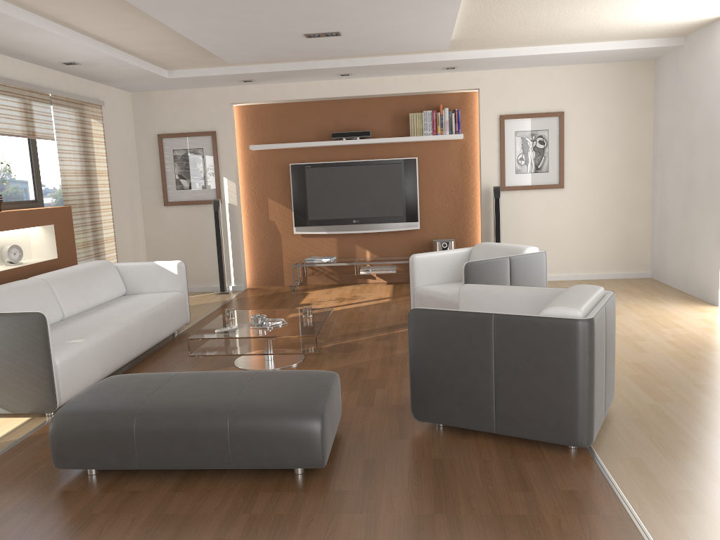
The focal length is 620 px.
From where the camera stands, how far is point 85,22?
4.71m

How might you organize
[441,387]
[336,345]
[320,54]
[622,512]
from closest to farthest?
[622,512]
[441,387]
[336,345]
[320,54]

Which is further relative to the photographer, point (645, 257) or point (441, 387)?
point (645, 257)

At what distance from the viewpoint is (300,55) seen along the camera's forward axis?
5.89 meters

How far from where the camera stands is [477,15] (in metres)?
5.03

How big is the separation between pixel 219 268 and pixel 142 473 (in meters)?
4.86

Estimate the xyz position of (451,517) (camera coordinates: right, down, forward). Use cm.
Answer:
(36, 97, 244)

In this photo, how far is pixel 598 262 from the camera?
748 cm

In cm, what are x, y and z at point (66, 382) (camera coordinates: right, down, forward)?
(-178, 68, 377)

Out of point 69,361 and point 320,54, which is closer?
point 69,361

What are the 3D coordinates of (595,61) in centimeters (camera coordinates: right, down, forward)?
(266, -235, 703)

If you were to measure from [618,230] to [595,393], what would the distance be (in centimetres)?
503

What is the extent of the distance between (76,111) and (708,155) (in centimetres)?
623

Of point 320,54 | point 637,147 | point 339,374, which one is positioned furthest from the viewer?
point 637,147

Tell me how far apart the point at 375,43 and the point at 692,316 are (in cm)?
368

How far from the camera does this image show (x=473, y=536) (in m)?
2.31

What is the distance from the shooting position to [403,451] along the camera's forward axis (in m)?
3.06

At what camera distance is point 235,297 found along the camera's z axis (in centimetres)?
746

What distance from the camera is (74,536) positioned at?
2.44 meters

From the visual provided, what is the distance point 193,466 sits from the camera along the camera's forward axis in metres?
2.82

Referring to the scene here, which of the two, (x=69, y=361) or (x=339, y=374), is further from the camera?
(x=339, y=374)

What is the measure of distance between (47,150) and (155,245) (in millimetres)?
1935

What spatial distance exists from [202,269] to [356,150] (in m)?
2.46
